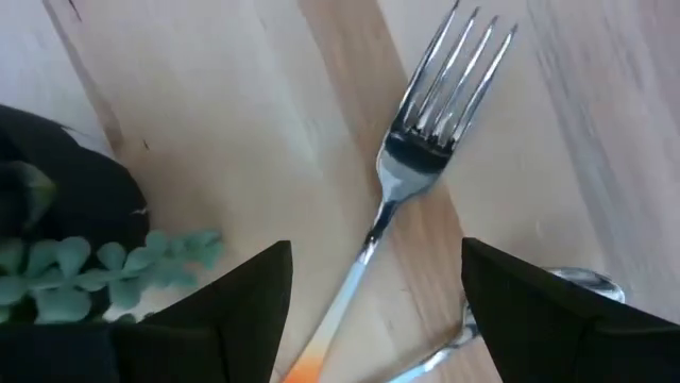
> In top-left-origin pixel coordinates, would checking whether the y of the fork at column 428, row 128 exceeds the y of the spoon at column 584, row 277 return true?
no
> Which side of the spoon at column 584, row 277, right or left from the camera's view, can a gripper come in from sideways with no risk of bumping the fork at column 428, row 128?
right
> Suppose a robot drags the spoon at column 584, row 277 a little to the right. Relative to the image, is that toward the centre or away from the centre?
away from the centre
